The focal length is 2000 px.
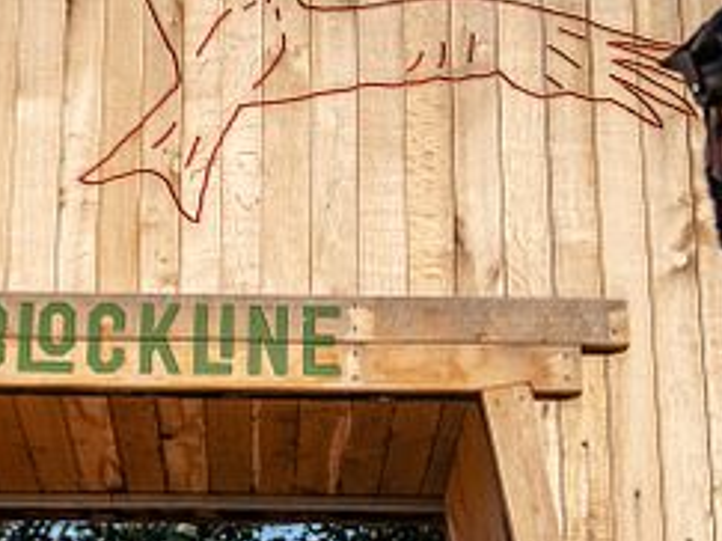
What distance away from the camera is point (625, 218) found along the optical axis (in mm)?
6584

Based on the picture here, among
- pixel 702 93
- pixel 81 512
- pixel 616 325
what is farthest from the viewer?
pixel 81 512

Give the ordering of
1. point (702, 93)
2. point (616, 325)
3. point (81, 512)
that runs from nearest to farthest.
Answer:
point (702, 93) → point (616, 325) → point (81, 512)

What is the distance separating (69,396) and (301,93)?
4.22 feet

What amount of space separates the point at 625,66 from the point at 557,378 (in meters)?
1.18

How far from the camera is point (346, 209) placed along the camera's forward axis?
6535 mm

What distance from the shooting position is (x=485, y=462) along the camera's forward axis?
6.44m

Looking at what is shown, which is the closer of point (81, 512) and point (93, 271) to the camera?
point (93, 271)

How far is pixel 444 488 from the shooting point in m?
7.35

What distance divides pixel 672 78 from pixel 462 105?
29.6 inches

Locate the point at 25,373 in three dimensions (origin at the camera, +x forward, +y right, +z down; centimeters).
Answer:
(617, -104, 32)

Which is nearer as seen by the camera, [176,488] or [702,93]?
[702,93]

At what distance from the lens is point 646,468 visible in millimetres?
6267

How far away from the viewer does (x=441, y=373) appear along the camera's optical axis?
20.6ft

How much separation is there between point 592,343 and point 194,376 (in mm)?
1260

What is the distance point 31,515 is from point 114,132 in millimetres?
1755

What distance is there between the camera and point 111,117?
6.62 m

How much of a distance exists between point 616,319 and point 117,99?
180 centimetres

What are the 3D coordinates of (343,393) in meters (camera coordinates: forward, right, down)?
(6.27, -0.06, 0.39)

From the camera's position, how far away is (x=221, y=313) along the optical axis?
630 centimetres

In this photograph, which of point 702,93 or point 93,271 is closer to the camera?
point 702,93

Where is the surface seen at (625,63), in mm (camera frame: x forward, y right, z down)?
(6796, 891, -697)

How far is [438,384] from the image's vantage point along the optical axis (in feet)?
20.5
